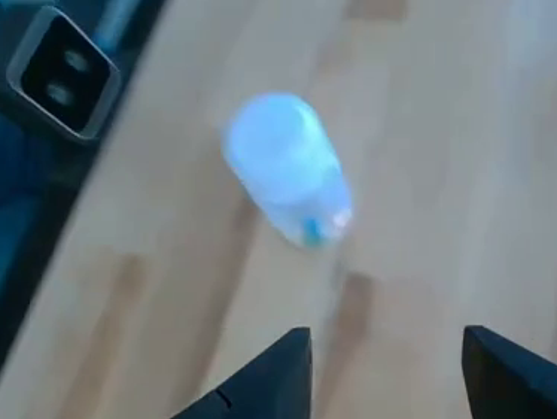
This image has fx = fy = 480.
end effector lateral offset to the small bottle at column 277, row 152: 0.033 m left.
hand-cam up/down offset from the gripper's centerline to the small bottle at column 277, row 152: 0.035 m up.
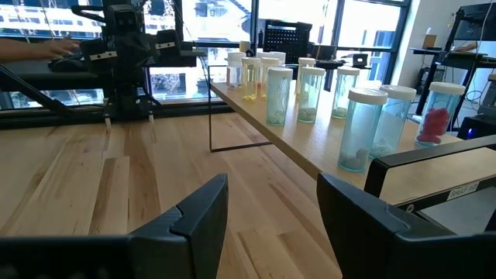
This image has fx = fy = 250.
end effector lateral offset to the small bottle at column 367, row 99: 0.077 m right.
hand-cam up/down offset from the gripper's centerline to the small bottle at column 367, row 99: 0.017 m up.
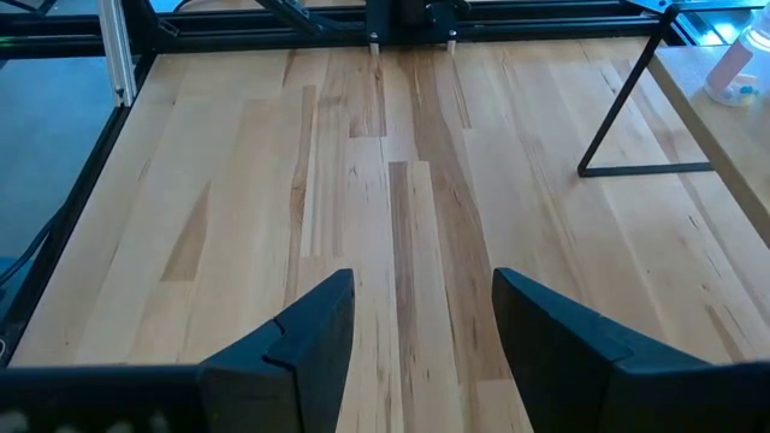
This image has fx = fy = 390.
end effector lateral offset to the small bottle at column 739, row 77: 0.215 m right.
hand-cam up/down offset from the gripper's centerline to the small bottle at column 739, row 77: 0.052 m up.
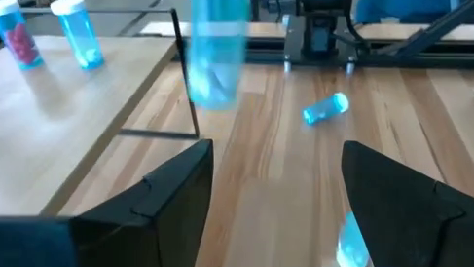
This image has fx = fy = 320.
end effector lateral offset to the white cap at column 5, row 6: 0.232 m left.
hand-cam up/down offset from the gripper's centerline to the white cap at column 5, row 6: 0.040 m up.
